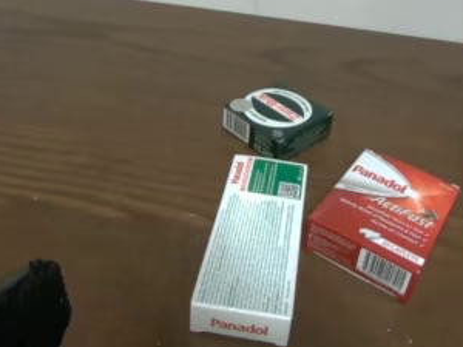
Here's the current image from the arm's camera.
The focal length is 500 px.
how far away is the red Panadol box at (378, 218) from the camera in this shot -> Maybe 0.301 m.
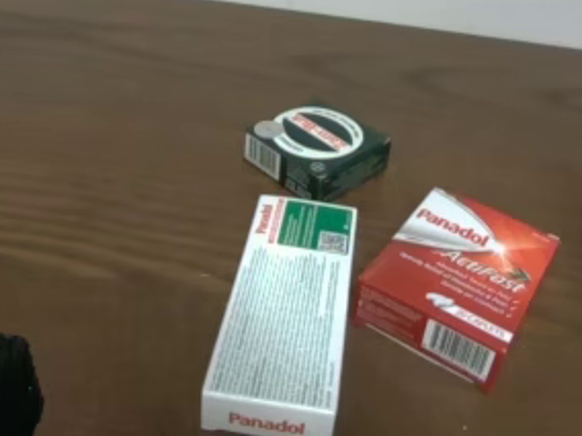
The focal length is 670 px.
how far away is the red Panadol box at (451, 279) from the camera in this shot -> Maybe 0.301 m.
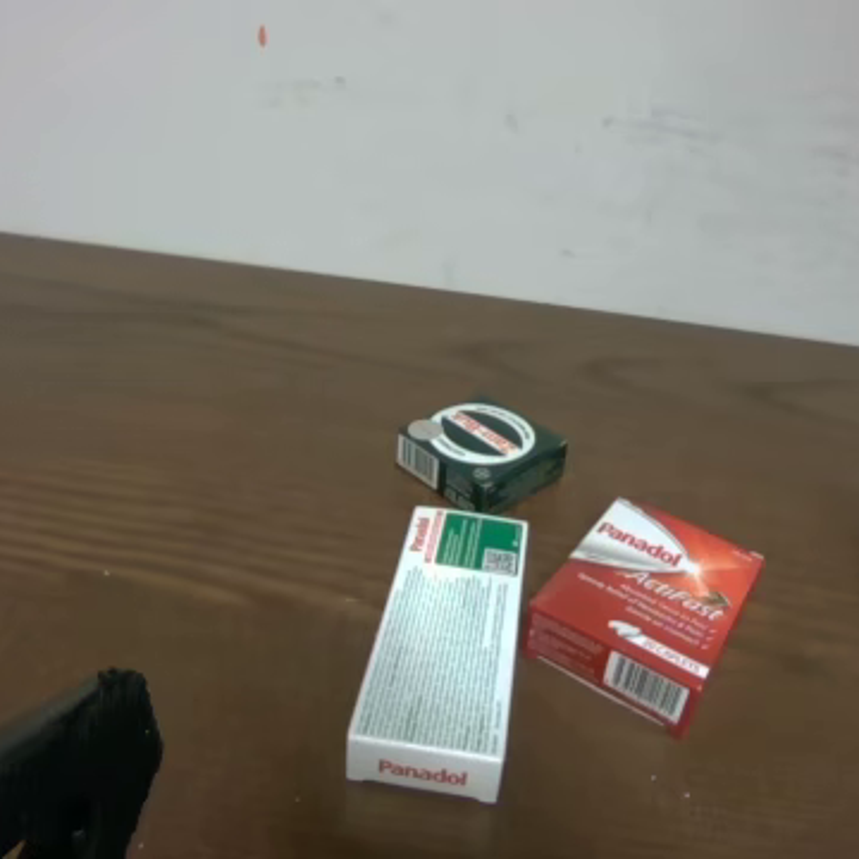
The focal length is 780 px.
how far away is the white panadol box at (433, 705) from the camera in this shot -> Maybe 0.257 m.
